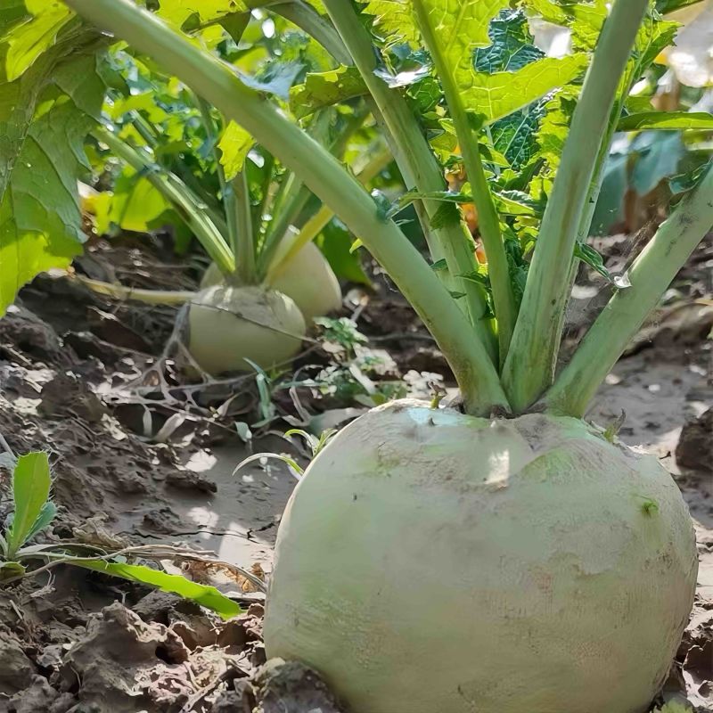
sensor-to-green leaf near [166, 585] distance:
20 in.
